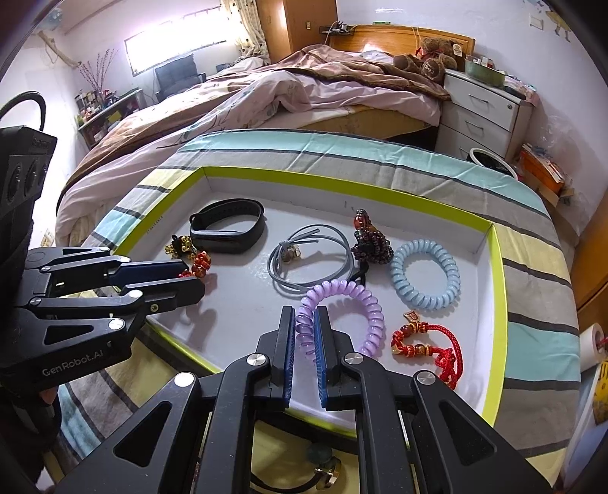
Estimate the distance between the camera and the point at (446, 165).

Roughly 8.9 in.

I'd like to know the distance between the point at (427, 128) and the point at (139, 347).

Roughly 52.9 in.

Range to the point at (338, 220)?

Roughly 7.3 in.

